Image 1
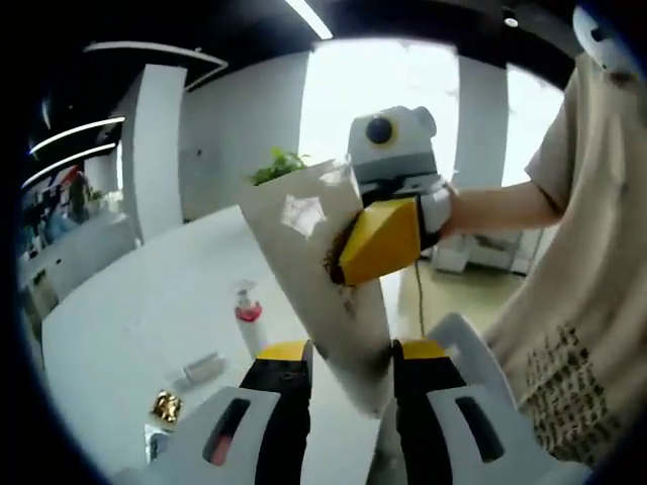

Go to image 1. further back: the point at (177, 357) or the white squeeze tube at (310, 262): the point at (177, 357)
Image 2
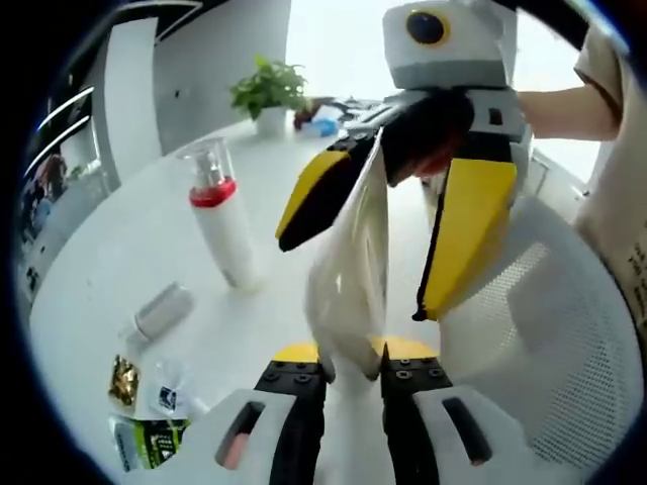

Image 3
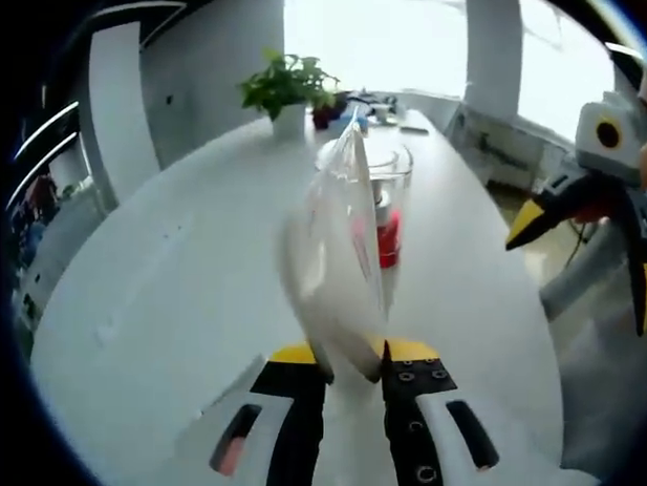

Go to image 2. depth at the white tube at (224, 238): 0.17 m
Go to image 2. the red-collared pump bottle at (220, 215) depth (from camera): 0.15 m
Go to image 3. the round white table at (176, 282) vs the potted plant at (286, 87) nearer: the round white table
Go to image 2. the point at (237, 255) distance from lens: 0.19 m
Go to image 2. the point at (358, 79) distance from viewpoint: 1.62 m
